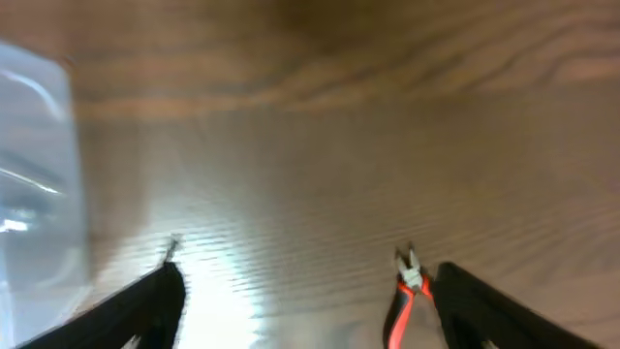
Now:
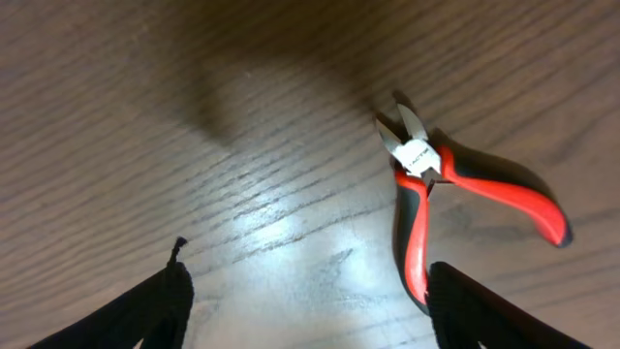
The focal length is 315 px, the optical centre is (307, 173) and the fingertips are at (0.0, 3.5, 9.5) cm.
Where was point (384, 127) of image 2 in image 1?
[400, 258]
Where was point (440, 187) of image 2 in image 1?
[417, 296]
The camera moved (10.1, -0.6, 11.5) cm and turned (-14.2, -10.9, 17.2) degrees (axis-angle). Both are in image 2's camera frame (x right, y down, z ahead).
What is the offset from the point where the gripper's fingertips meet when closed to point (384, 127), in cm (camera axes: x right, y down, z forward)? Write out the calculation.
Same point in image 1: (400, 258)
Lens distortion: small
Without the rotation = (400, 258) rotated by (14.2, 10.9, -17.2) degrees = (477, 140)
Parallax in x = 477 − 384 = 93 px
Pixels from centre = 477 − 307 = 170 px
Depth = (focal length × move right − pixels from centre × move ahead) / parallax = (315 × 10.1 − 170 × 11.5) / 93 = (3181.5 − 1955) / 93 = 1226.5 / 93 = 13.2 cm
Right of the camera = (x − centre x) × depth / focal length = (384 − 307) × 13.2 / 315 = 3.2 cm
Down from the camera = (y − centre y) × depth / focal length = (127 − 173) × 13.2 / 315 = -1.9 cm
From the fingertips = (right, down, depth) − fingertips = (3.2, -1.9, 13.2) − (0.0, 3.5, 9.5) = (3.2, -5.4, 3.7) cm
Would closing now pinch that exact spot? no
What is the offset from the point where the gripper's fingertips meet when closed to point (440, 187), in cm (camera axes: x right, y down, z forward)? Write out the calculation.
Same point in image 1: (417, 296)
Lens distortion: small
Without the rotation = (417, 296) rotated by (14.2, 10.9, -17.2) degrees = (504, 173)
Parallax in x = 504 − 440 = 64 px
Pixels from centre = 504 − 307 = 197 px
Depth = (focal length × move right − pixels from centre × move ahead) / parallax = (315 × 10.1 − 197 × 11.5) / 64 = (3181.5 − 2265.5) / 64 = 916 / 64 = 14.3 cm
Right of the camera = (x − centre x) × depth / focal length = (440 − 307) × 14.3 / 315 = 6.0 cm
Down from the camera = (y − centre y) × depth / focal length = (187 − 173) × 14.3 / 315 = 0.6 cm
From the fingertips = (right, down, depth) − fingertips = (6.0, 0.6, 14.3) − (0.0, 3.5, 9.5) = (6.0, -2.9, 4.8) cm
Would closing now pinch that exact spot? no
